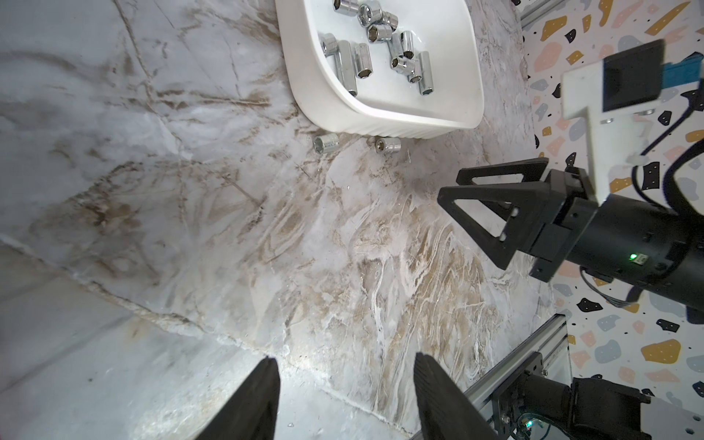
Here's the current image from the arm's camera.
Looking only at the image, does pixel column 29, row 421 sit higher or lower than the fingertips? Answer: In the image, pixel column 29, row 421 appears lower than the fingertips.
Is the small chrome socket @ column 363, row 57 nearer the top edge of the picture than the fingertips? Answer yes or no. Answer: Yes.
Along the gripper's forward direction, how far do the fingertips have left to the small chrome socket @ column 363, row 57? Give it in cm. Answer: Looks like 23.9 cm.
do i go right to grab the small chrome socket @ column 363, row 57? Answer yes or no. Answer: yes
